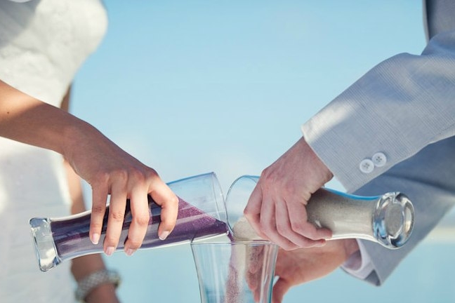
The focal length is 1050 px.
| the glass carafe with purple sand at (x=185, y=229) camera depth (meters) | 1.12 |
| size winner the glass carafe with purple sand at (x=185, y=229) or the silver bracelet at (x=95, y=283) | glass carafe with purple sand |
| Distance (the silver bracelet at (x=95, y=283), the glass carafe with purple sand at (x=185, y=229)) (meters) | 0.45 |
